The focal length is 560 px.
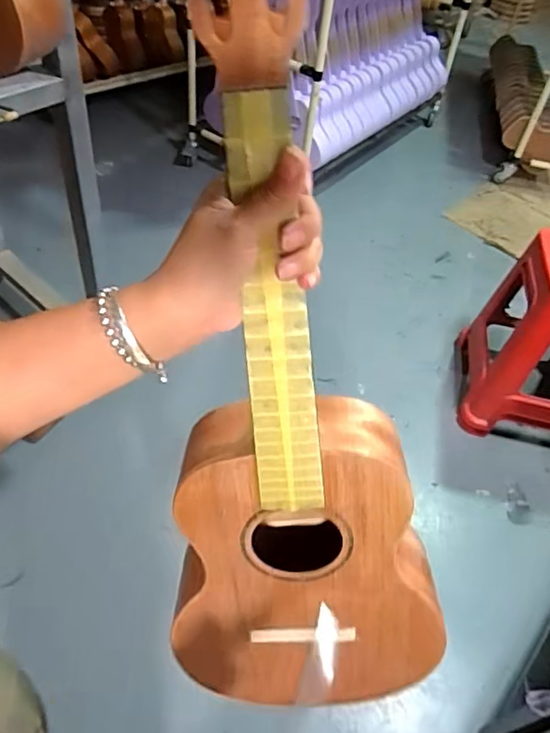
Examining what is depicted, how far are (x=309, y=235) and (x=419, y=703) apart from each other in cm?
112.1

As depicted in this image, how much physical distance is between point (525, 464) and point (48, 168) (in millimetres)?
1875

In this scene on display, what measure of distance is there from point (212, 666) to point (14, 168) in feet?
6.663

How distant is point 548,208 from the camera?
216.1 centimetres

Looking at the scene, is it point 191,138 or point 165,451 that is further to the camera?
point 191,138

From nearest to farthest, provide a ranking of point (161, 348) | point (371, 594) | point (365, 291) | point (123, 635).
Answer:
point (161, 348)
point (371, 594)
point (123, 635)
point (365, 291)

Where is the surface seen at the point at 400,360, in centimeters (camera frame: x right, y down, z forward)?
(37.3, -2.6, 166.5)

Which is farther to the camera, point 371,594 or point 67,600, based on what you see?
point 67,600

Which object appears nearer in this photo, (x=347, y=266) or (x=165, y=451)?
(x=165, y=451)

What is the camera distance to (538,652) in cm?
112.9

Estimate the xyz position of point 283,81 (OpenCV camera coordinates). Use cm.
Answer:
(0.4, -14.1, 25.8)

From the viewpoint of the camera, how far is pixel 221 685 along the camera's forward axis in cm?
53.4

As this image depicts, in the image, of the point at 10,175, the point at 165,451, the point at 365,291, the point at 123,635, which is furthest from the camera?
the point at 10,175

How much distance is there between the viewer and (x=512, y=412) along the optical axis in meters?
1.425

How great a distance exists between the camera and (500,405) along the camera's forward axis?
1420 mm

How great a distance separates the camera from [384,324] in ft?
5.661

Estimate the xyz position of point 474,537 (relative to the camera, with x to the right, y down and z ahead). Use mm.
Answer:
(453, 378, 1323)

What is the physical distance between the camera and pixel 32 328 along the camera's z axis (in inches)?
12.30

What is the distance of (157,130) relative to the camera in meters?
2.437

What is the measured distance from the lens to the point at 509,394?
1404 millimetres

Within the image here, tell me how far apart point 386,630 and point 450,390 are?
3.907ft

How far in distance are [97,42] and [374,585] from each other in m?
2.561

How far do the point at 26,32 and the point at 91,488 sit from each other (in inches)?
39.17
